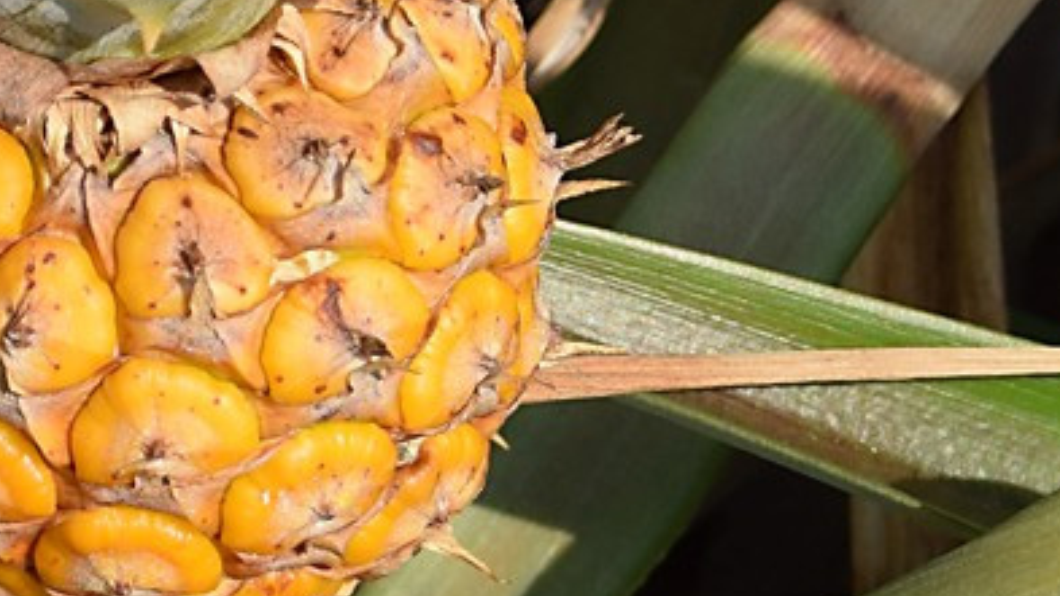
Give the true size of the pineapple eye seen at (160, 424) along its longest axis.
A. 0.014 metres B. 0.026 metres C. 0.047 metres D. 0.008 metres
B.
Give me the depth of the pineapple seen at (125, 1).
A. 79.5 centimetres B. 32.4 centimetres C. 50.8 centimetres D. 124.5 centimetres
C.
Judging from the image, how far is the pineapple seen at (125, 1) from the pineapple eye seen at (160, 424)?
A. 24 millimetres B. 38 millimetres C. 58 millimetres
C.
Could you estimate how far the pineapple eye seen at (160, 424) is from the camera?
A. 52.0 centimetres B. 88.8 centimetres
A.
